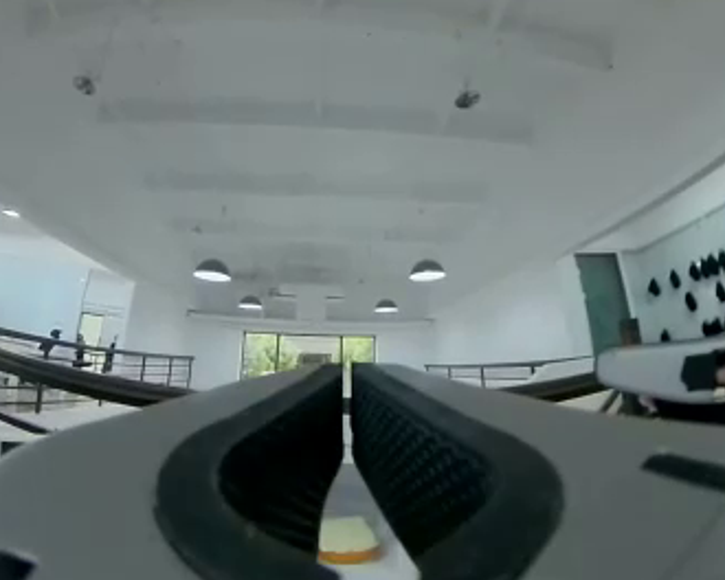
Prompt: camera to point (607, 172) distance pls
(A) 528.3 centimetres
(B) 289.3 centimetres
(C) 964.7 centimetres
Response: (B) 289.3 centimetres

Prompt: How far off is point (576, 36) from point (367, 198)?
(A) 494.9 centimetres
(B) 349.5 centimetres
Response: (B) 349.5 centimetres

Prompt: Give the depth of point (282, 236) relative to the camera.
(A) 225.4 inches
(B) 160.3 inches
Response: (A) 225.4 inches

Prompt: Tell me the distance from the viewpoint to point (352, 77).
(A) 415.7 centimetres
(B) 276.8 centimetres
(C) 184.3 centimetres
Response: (B) 276.8 centimetres

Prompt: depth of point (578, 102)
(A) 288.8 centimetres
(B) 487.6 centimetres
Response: (A) 288.8 centimetres

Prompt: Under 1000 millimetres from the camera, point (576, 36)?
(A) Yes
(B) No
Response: (B) No

